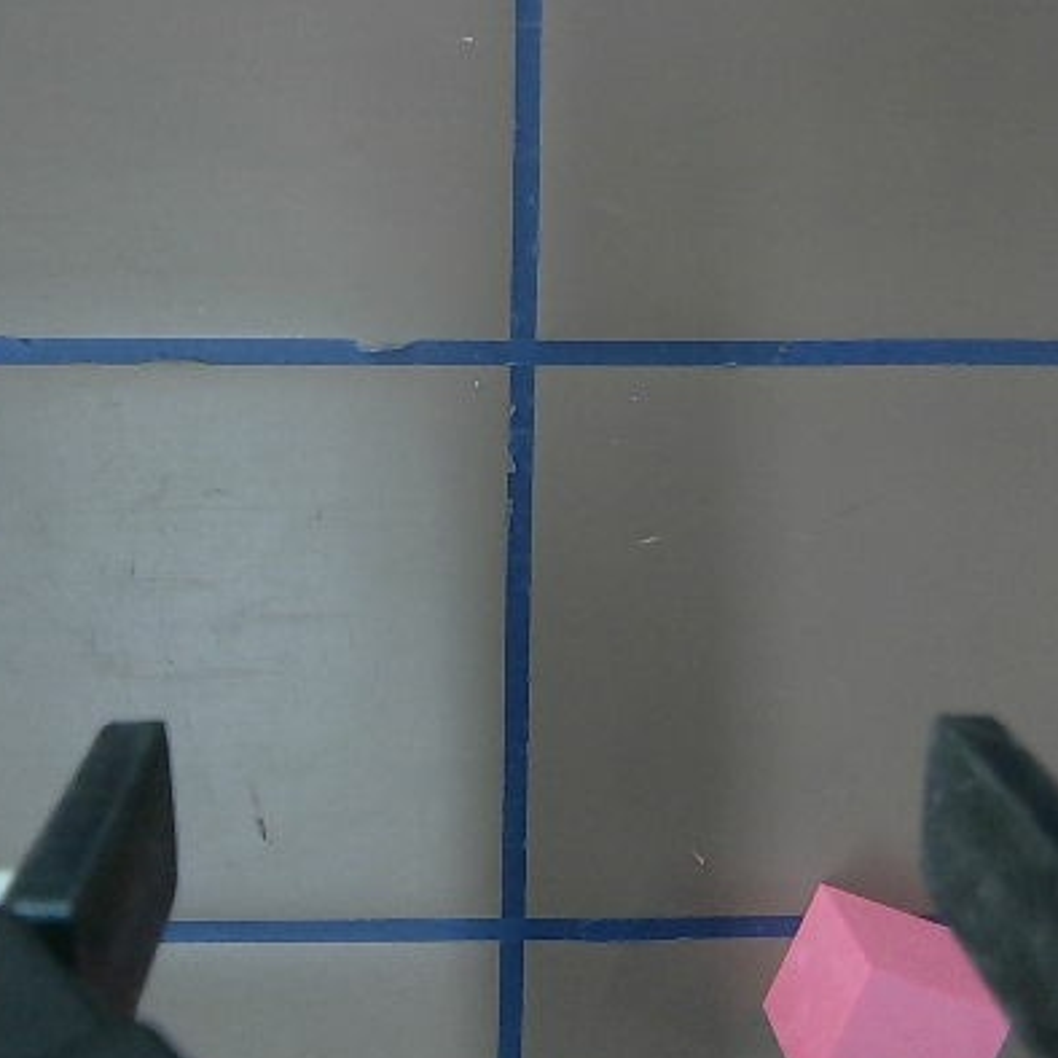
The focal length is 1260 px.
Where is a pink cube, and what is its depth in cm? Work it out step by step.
Position in the image: (879, 997)
Edges: (778, 974), (1001, 1051)
Apparent span = sqrt((1001 - 778)**2 + (1051 - 974)**2) = 236 px
Real span ~ 8.7 cm
Depth = focal length * real span / apparent span = 1260 * 8.7 / 236 = 46.4 cm
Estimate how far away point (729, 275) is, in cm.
47.7
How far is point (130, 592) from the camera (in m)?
0.492
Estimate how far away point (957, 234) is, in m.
0.476
